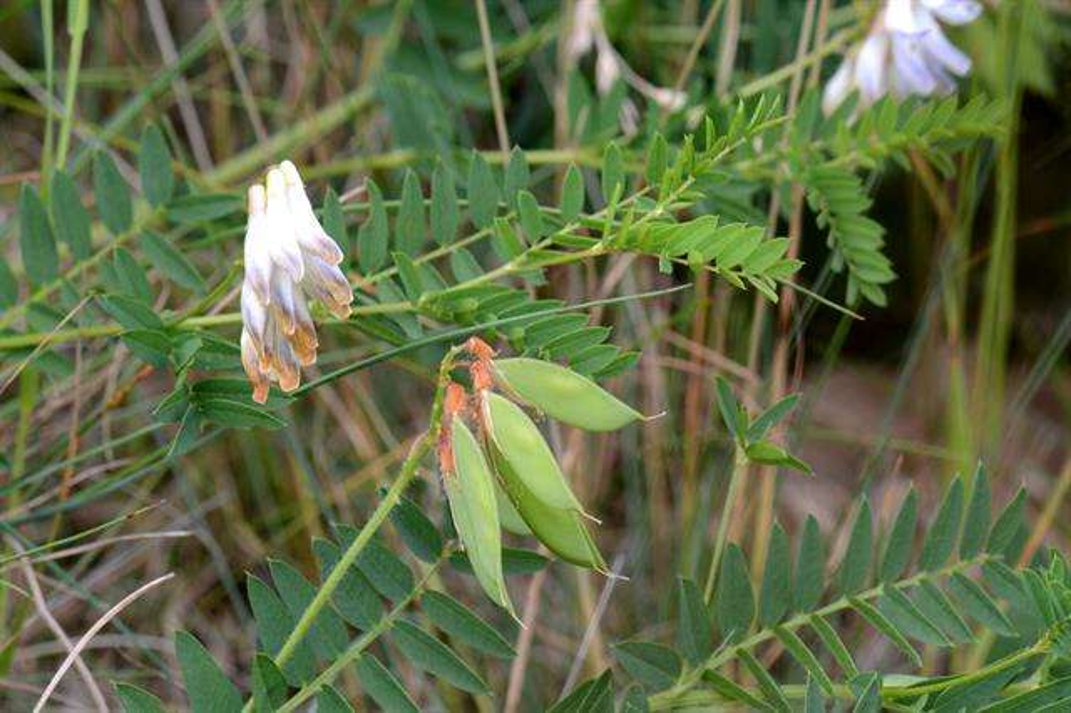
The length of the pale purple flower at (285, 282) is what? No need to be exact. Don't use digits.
three centimetres

